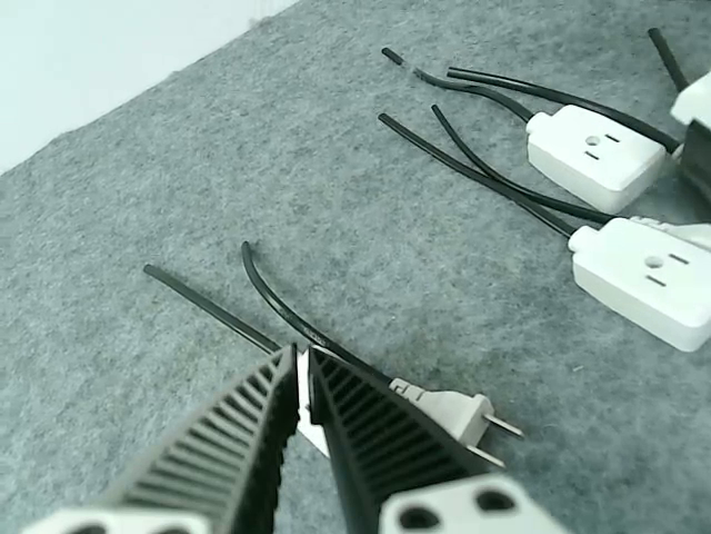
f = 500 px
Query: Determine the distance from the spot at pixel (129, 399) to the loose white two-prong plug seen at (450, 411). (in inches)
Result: 6.1 inches
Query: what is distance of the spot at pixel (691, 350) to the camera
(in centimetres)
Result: 17.4 centimetres
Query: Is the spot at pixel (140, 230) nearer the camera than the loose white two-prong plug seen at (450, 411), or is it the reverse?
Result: the loose white two-prong plug seen at (450, 411)
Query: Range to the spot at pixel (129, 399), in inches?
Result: 9.4 inches
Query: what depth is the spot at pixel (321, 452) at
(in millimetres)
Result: 196 millimetres
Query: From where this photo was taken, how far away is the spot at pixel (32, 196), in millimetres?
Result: 371 millimetres
